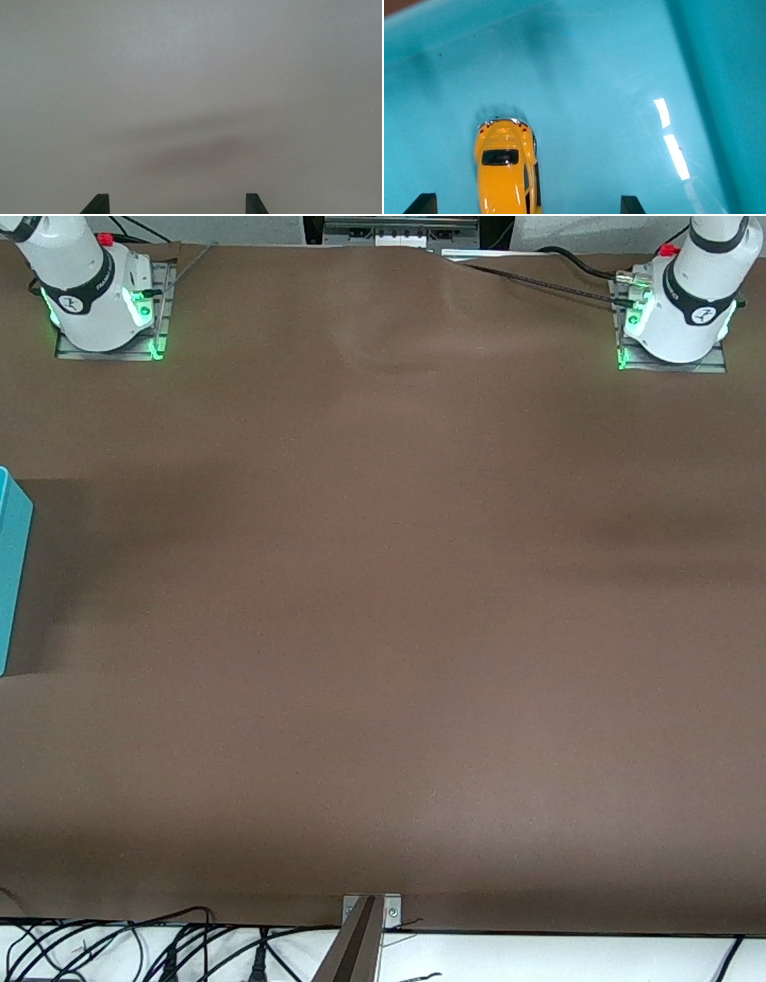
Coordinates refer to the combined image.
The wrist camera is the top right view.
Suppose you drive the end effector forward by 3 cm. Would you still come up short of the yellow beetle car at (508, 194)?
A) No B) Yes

B

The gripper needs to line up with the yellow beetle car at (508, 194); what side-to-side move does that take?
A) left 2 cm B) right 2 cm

A

